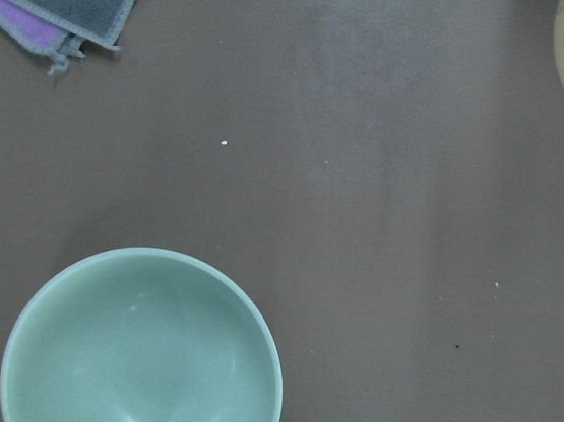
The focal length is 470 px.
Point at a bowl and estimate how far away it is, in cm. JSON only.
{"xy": [141, 379], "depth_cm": 27.9}
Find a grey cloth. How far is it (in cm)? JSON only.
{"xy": [98, 20], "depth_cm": 27.5}
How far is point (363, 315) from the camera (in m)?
0.280
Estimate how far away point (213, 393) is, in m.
0.279
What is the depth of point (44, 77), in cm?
28.1
